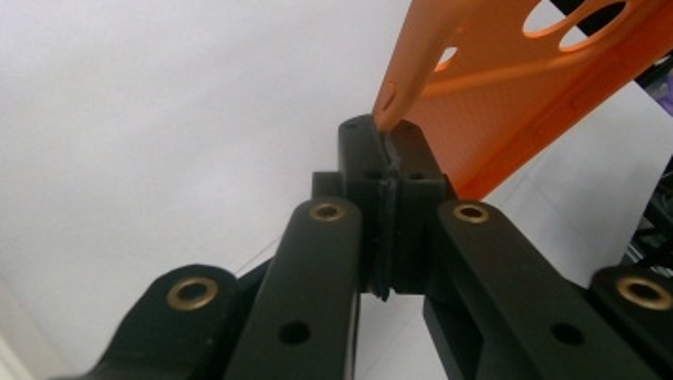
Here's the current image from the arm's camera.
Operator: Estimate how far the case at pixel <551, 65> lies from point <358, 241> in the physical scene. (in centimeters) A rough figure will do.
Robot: 9
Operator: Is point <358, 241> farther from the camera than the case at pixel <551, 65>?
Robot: no
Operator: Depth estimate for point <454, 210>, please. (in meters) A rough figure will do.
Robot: 0.08
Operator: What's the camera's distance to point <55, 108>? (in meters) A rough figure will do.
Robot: 0.24
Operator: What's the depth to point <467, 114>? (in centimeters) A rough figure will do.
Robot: 14
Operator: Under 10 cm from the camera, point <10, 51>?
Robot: no
